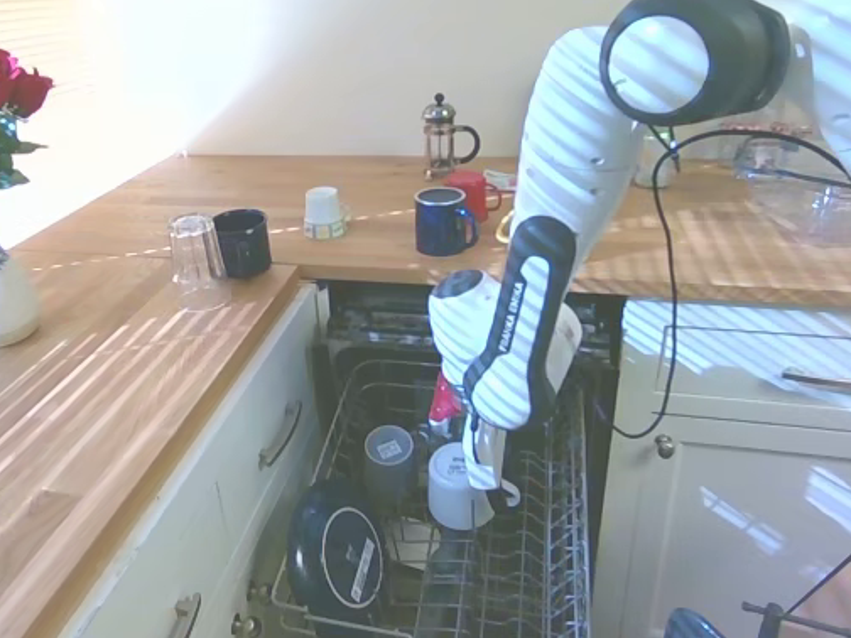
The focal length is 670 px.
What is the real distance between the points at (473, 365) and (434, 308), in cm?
8.9
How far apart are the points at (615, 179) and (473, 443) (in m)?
0.363
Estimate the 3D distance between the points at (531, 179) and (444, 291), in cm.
19.9
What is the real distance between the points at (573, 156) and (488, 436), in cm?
37.6
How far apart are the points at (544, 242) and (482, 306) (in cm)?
17.3
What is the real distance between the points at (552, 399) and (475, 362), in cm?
13.5
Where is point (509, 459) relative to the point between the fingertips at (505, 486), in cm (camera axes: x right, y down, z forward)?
1.2, -3.0, 2.7
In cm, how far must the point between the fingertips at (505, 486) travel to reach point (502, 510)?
4.9
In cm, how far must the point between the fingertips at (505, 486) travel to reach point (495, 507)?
5.3
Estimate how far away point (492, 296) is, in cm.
79.4
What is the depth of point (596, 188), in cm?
63.4
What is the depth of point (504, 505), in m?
0.908
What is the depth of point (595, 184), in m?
0.633
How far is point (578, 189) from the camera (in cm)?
63.6
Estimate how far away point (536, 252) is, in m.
0.651
